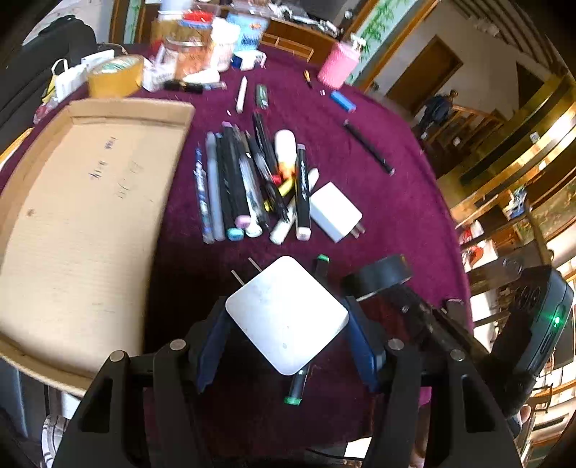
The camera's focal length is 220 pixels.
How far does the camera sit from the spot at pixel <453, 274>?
13.7in
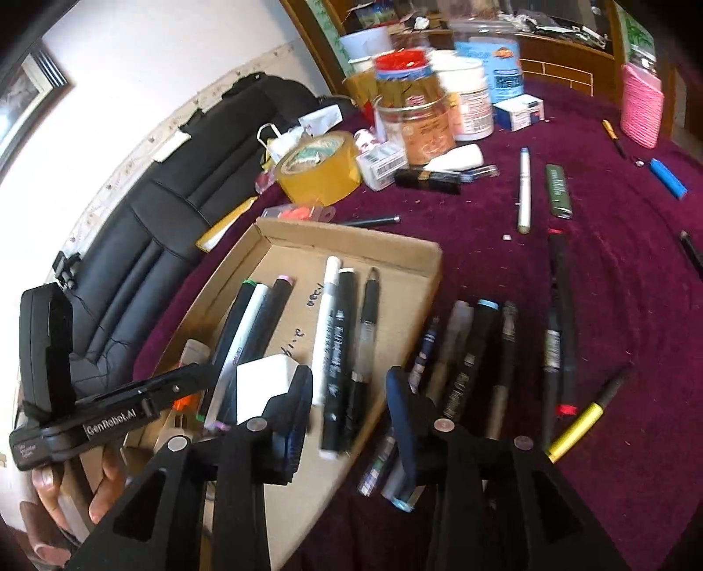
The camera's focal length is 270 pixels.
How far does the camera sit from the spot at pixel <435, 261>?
6.7in
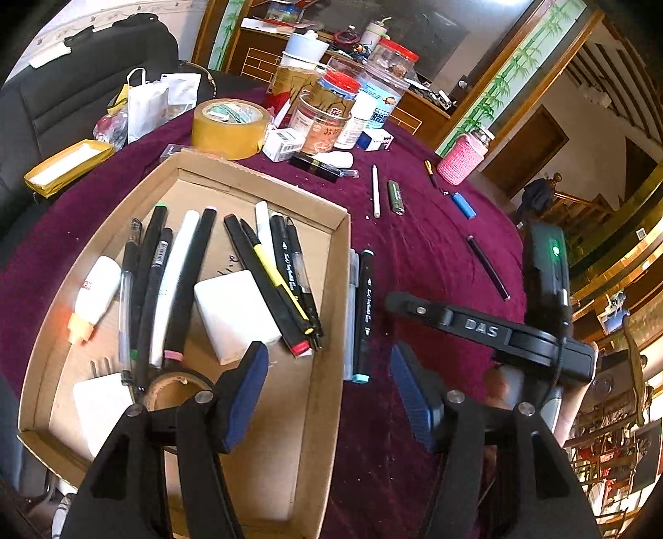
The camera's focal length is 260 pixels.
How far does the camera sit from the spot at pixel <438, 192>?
20.3in
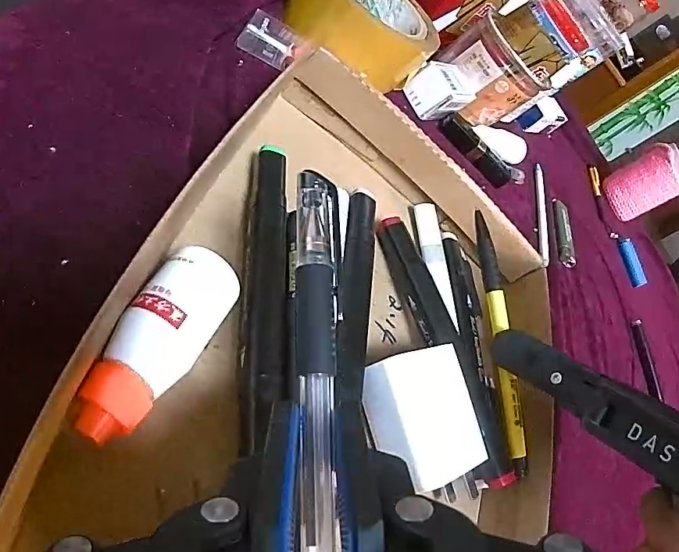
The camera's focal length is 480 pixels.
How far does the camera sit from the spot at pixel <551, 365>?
7.6in
